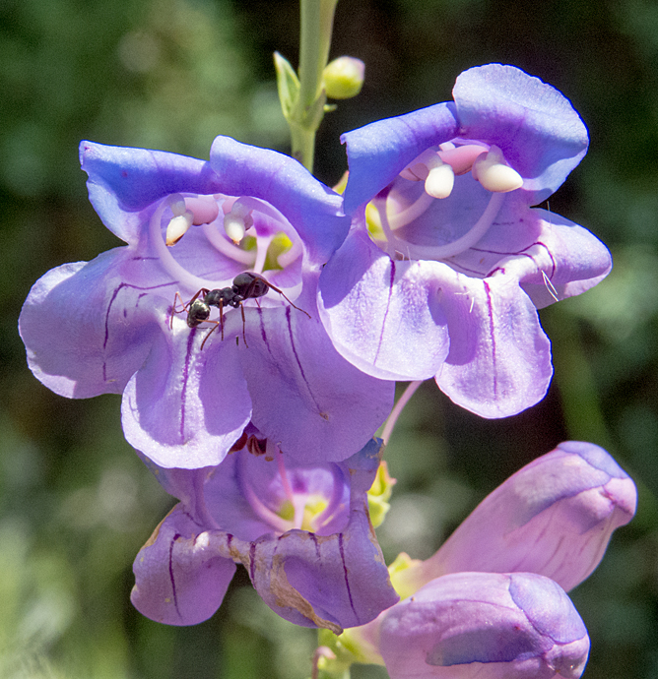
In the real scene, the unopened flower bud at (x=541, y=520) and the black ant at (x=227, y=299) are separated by 3 centimeters, point to point.
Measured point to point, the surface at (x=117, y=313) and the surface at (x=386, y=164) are 2 centimeters apart.
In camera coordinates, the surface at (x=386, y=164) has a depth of 6 centimeters.
